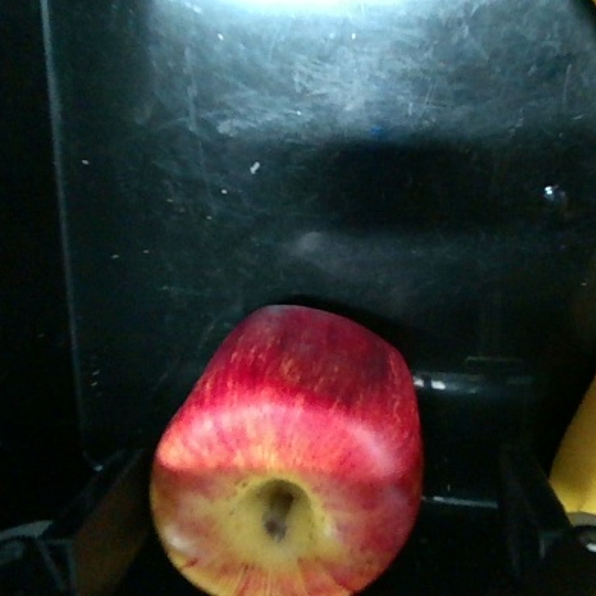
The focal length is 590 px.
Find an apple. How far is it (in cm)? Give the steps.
Position in the image: (290, 458)
Edge pixels: (156, 450), (421, 450)
Size in pixels = 421 - 156 = 265 px
Actual size ≈ 6.1 cm
Distance = focal length × actual size / size in pixels = 590 × 6.1 / 265 = 13.6 cm
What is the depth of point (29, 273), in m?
0.175
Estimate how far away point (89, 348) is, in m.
0.196
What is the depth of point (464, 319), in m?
0.186
